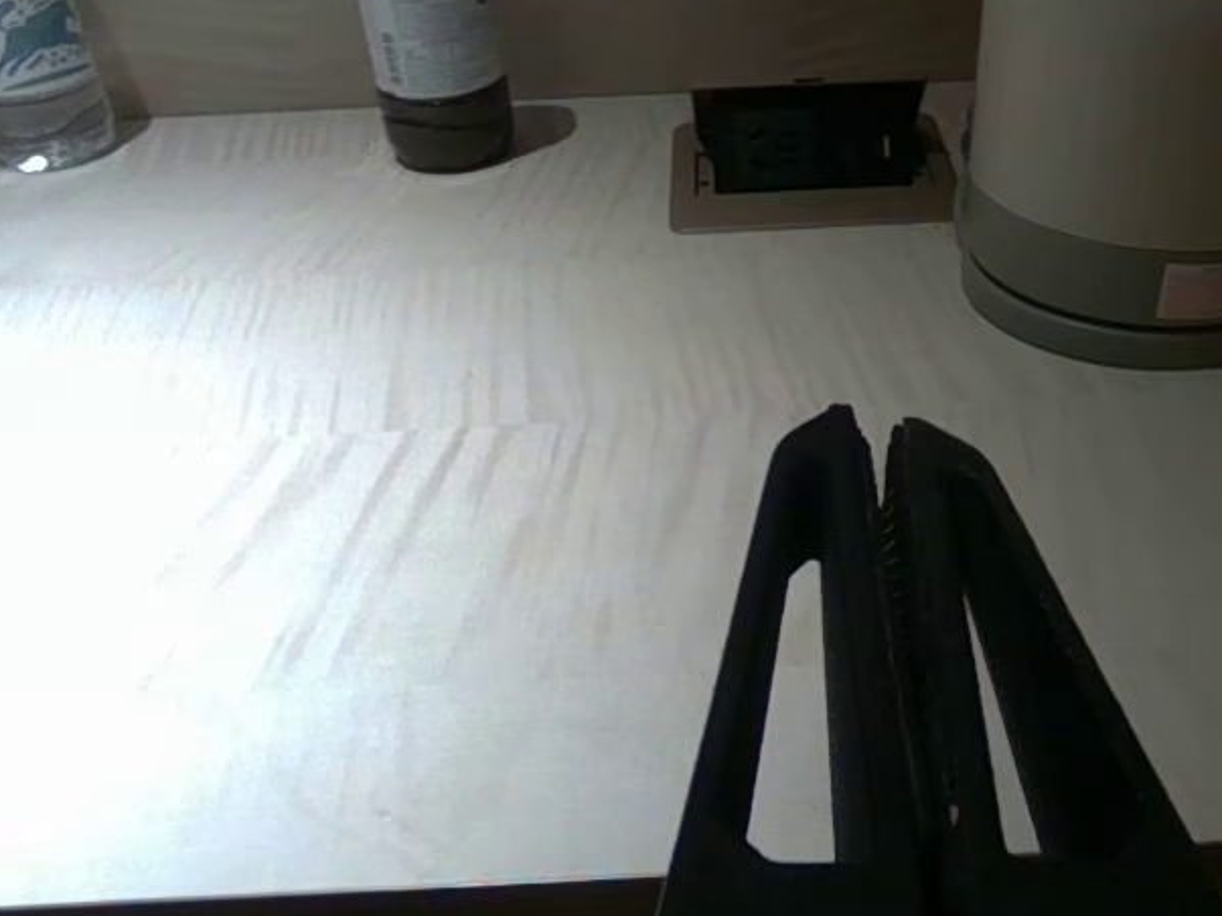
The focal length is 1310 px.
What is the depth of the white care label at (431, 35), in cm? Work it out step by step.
Actual span: about 6.0 cm
Endpoints: (368, 46), (494, 26)
Apparent span = sqrt((494 - 368)^2 + (46 - 26)^2) = 128 px
Distance from the camera = focal length * actual span / apparent span = 1310 * 6.0 / 128 = 61.4 cm
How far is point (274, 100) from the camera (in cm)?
72.3
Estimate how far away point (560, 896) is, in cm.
32.2
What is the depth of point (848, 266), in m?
0.566
